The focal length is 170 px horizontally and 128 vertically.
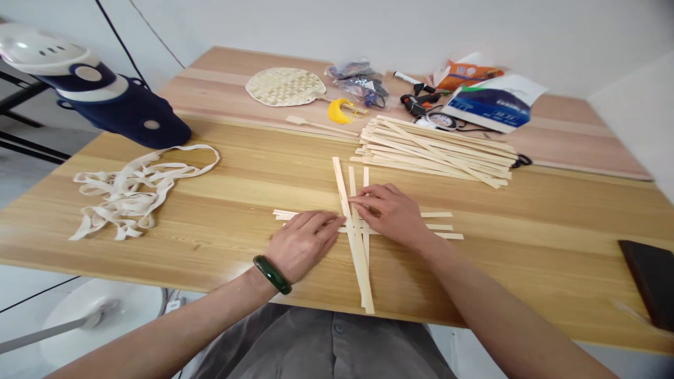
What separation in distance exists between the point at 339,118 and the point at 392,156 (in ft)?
0.61

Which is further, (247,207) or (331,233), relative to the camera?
(247,207)

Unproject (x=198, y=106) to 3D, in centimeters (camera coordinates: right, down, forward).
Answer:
(-32.2, -26.4, 39.3)

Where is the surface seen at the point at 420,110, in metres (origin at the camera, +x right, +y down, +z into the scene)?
(0.213, -0.261, 0.412)

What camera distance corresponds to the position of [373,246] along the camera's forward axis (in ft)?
0.88

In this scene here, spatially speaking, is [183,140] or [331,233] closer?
[331,233]

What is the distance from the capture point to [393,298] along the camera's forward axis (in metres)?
0.23

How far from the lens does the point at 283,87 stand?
1.453 ft

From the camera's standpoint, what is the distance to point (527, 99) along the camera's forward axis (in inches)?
15.00

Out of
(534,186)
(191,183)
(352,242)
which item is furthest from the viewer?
(534,186)

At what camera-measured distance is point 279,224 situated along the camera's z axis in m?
0.28

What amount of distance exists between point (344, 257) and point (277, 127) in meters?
0.38

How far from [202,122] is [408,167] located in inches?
18.44

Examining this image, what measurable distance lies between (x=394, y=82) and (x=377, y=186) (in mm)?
497

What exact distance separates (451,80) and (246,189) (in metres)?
0.64

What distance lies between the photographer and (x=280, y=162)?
337 mm

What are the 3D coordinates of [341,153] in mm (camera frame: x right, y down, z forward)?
(13, -104, 356)

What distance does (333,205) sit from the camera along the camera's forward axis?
297mm

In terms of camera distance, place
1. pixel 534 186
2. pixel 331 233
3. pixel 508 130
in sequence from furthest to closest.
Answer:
pixel 508 130 > pixel 534 186 > pixel 331 233

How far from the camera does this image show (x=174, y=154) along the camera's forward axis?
326 millimetres

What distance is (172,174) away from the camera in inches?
11.74

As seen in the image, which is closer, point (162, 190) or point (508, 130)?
point (162, 190)

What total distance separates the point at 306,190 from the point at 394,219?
0.551 feet
